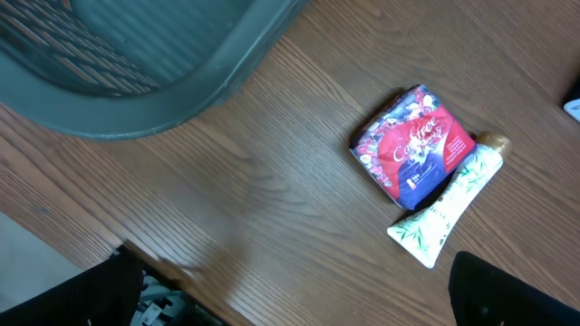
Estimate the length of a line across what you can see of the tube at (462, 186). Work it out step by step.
True size ≈ 21.6 cm
Endpoints: (408, 250), (504, 137)
Size in the image = √((504 − 408)² + (250 − 137)²) = 148 px
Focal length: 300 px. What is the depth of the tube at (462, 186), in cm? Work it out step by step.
Distance from the camera = focal length × true size / size in the image = 300 × 21.6 / 148 = 43.8 cm
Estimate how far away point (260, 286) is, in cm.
42.3
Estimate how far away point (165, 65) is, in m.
0.40
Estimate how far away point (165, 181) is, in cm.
40.1
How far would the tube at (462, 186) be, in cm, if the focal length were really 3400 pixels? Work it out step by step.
Distance from the camera = focal length × true size / size in the image = 3400 × 21.6 / 148 = 496.2 cm
